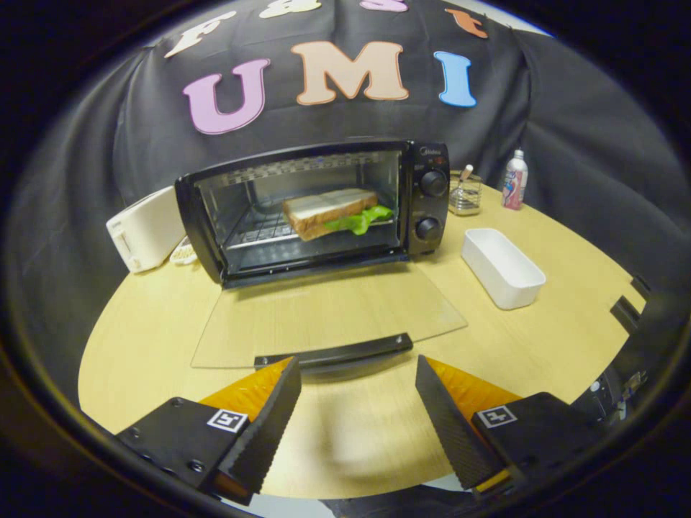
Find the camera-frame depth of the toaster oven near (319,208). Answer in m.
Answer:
0.284 m
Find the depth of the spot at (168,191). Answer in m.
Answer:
0.426 m
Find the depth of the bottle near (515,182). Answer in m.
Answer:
0.473 m
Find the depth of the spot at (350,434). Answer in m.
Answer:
0.145 m
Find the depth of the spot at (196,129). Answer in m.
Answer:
0.517 m
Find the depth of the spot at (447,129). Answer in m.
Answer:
0.657 m
